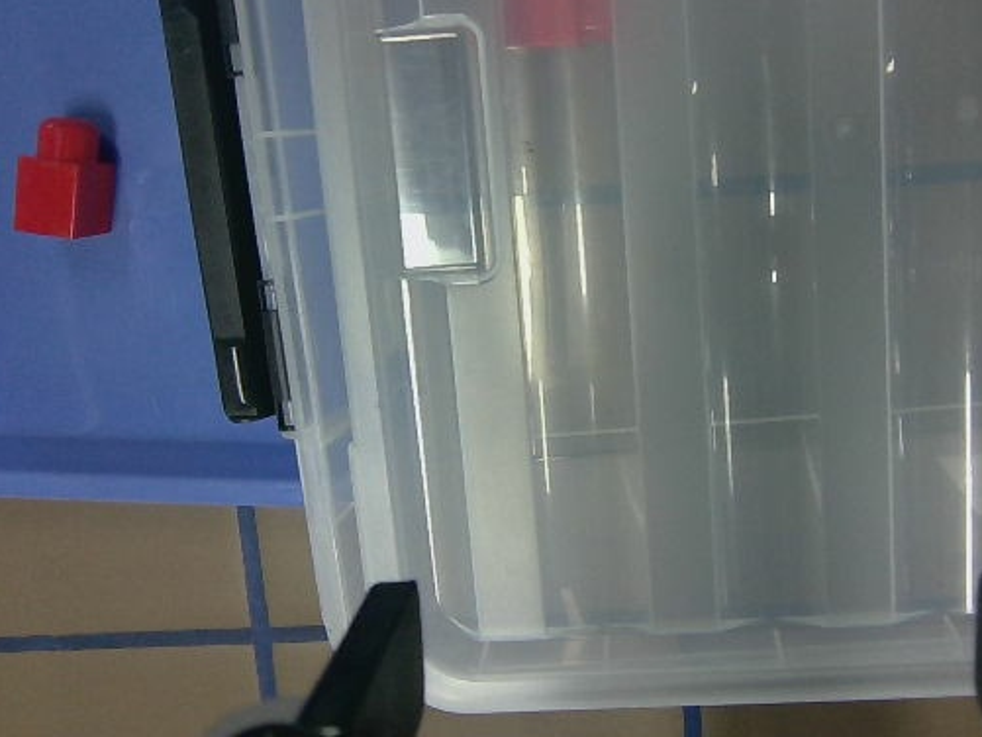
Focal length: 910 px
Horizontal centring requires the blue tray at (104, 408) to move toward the right.
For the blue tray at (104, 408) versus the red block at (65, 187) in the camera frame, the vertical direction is down.
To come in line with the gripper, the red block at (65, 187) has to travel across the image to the right.
